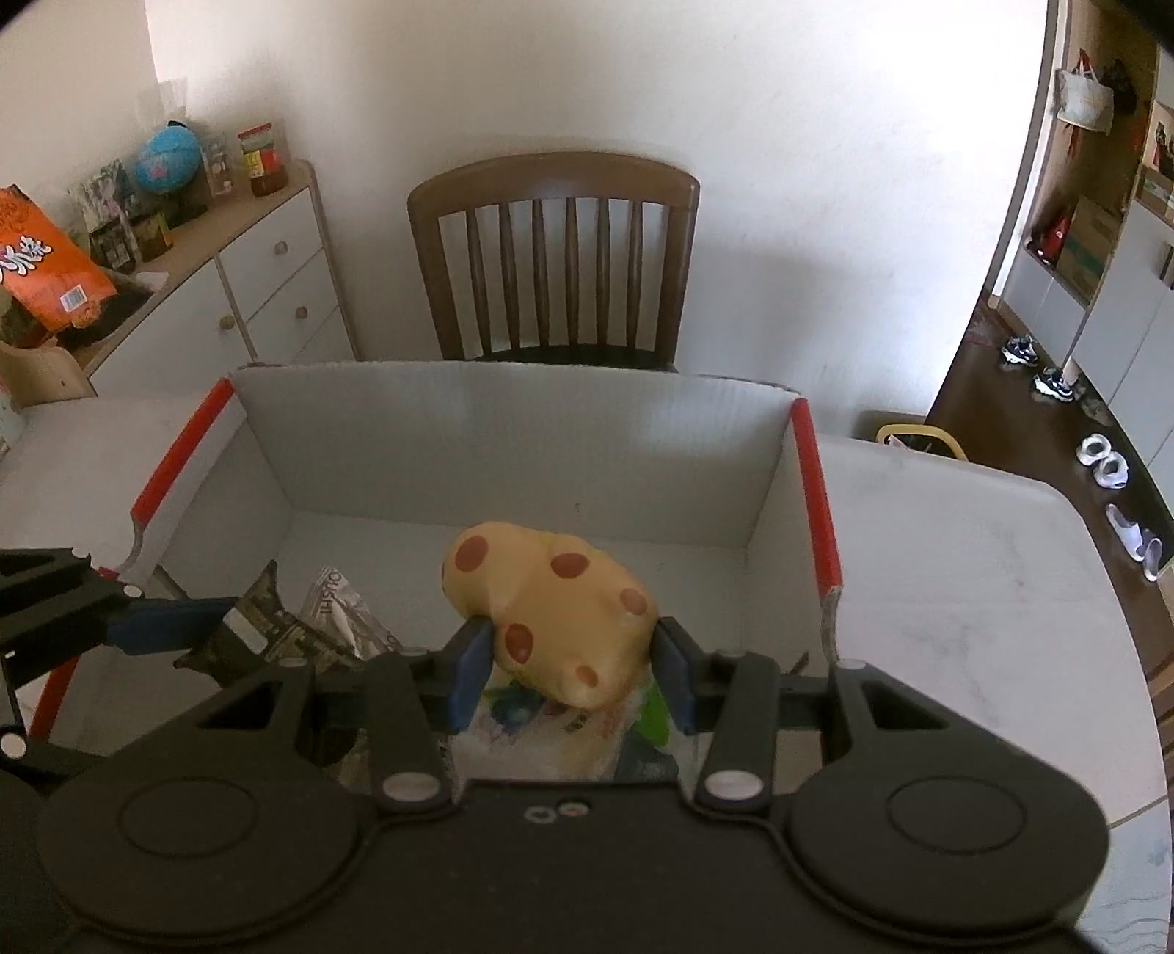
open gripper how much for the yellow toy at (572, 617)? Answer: Close to 4.0 cm.
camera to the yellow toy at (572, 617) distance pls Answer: Around 13.3 cm.
